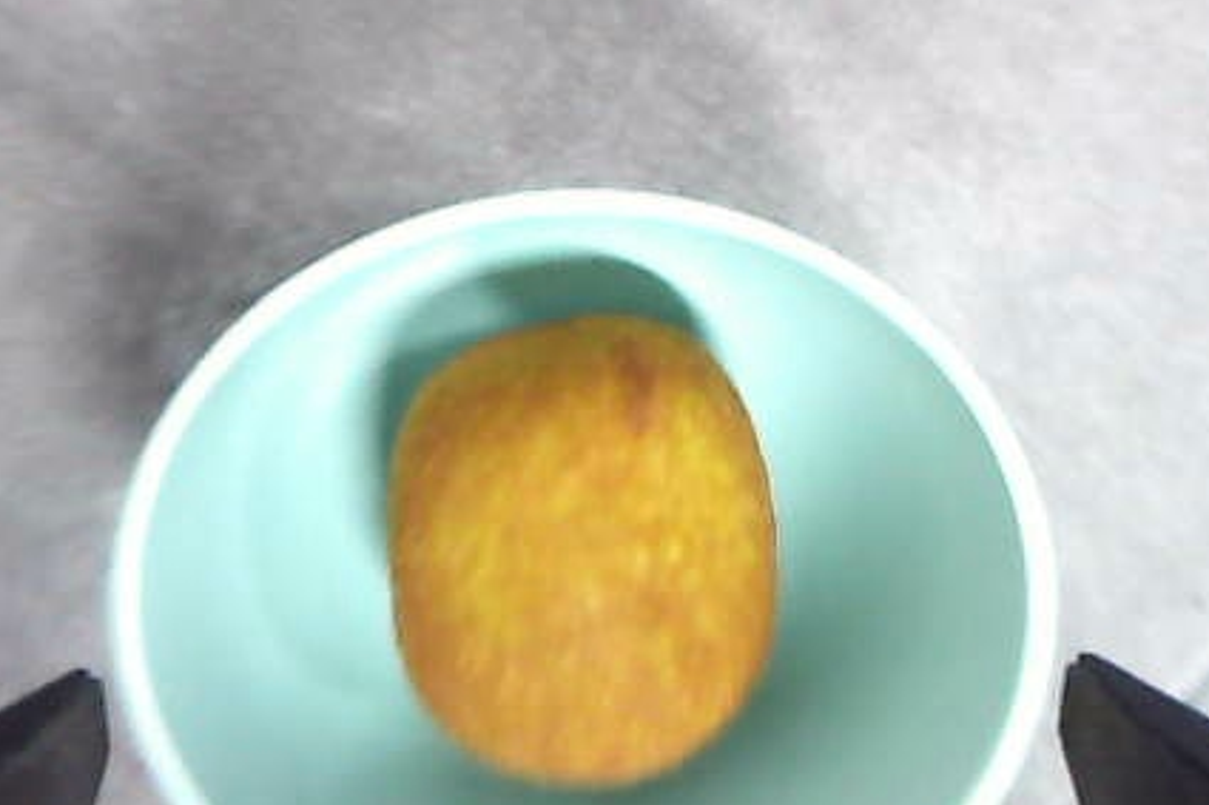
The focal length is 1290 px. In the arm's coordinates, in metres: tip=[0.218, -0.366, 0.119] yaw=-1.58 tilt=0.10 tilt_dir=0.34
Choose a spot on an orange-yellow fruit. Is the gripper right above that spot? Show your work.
Orange-yellow fruit: at (584, 547)
Spot straight below the gripper: (611, 501)
Error right in the picture ≈ -0.004 m
Error up in the picture ≈ -0.007 m
Picture right, in the arm's axes = (cos(yaw), sin(yaw)) = (cos(-1.58), sin(-1.58)) = (-0.009, -1.000)
Picture up, in the arm's axes = (-sin(yaw), cos(yaw)) = (1.000, -0.009)
Move = error right * picture right + error up * picture up = -0.004 * (-0.009, -1.000) + (-0.007) * (1.000, -0.009) = (-0.007, 0.004) m
New position = tip + move = (0.218, -0.366) + (-0.007, 0.004) = (0.211, -0.362) m
Distance to move = sqrt((-0.007)^2 + 0.004^2) = 0.008 m
Lined up (within 0.02 m)? 0.008 < 0.02, so yes
